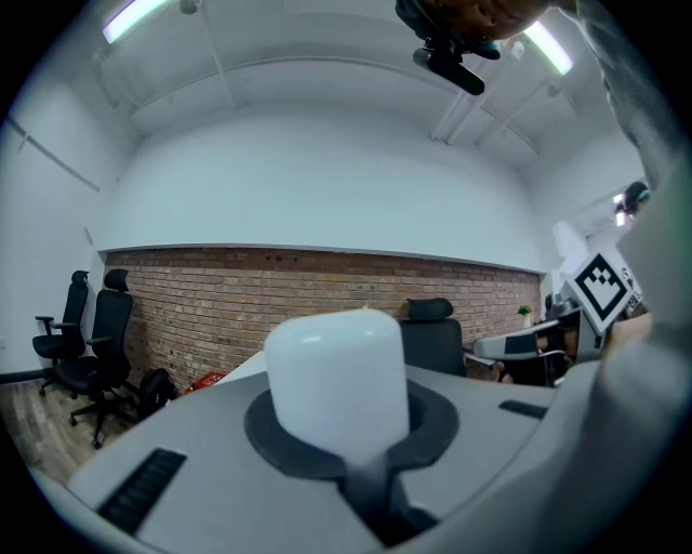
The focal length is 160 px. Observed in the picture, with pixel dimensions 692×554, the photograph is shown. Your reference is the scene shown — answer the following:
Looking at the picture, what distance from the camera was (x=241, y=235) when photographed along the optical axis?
3.102 feet

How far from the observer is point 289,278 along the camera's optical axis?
1.084m

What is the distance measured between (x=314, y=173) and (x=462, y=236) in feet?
4.190

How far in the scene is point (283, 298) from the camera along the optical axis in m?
1.058

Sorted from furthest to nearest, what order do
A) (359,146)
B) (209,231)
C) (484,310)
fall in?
1. (484,310)
2. (359,146)
3. (209,231)

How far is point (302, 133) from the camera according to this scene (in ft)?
3.711

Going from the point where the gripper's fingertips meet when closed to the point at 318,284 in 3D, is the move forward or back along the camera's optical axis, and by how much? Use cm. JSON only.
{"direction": "forward", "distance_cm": 99.3}

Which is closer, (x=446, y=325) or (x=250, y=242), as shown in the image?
(x=250, y=242)

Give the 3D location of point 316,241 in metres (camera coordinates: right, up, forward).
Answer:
(-0.184, 0.221, 1.000)

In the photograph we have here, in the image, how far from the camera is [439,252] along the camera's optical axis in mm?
1113

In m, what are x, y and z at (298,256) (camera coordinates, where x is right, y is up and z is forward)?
(-0.328, 0.141, 1.118)

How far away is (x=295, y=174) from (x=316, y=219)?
1.355 ft

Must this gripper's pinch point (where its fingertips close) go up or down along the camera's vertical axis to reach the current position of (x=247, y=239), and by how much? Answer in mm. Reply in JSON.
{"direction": "up", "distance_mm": 294}

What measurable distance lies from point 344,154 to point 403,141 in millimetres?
657

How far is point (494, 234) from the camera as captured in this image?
125.1 cm

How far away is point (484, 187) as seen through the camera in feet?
4.411

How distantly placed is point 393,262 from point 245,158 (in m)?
1.464

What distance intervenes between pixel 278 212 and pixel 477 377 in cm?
205.4

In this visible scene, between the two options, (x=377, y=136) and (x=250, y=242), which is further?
(x=377, y=136)

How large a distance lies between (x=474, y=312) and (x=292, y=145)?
2.140 m

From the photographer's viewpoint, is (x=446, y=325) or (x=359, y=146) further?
(x=359, y=146)

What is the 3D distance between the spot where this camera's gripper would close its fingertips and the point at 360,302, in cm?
102.3

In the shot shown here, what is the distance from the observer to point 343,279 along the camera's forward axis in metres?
1.131

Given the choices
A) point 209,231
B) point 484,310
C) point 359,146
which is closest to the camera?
point 209,231

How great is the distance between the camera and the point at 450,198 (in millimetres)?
1214

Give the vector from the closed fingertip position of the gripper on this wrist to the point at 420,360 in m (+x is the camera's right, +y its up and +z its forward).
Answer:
(0.454, -0.468, 0.790)

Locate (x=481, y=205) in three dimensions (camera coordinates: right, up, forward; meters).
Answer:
(1.362, 0.723, 1.281)
